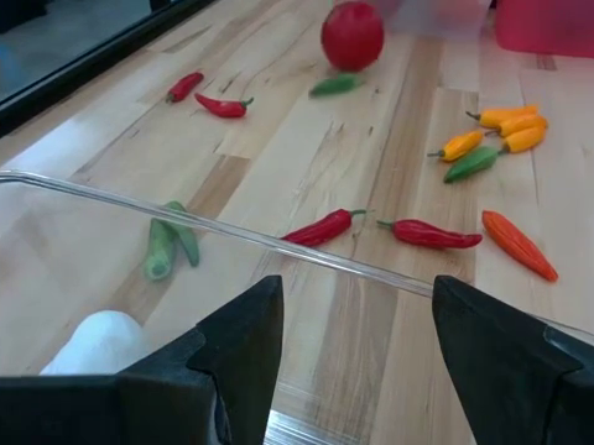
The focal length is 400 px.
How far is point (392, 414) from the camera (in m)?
0.19
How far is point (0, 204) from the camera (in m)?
0.29
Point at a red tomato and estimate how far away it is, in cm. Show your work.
Location: (352, 30)
Endpoints: (322, 36), (383, 36)
Span in the image = 383 − 322 = 61 px
Actual span ≈ 6.2 cm
Distance = focal length × actual span ÷ span in the image = 400 × 6.2 ÷ 61 = 40.7 cm
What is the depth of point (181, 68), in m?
0.45
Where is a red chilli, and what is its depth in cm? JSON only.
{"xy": [324, 229], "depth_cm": 26.0}
